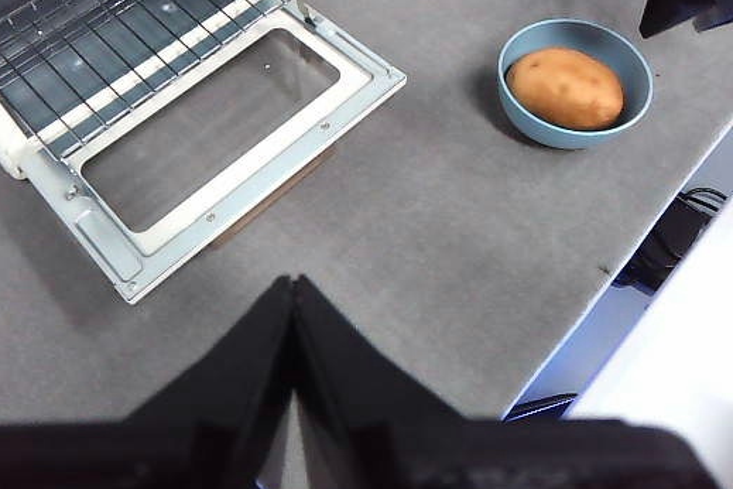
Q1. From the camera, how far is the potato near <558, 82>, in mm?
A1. 525 mm

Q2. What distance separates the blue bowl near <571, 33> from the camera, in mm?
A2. 564 mm

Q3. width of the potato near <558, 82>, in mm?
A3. 63 mm

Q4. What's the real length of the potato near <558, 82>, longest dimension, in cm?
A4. 9.1 cm

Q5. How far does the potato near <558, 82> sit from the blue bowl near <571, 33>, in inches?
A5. 2.7 in

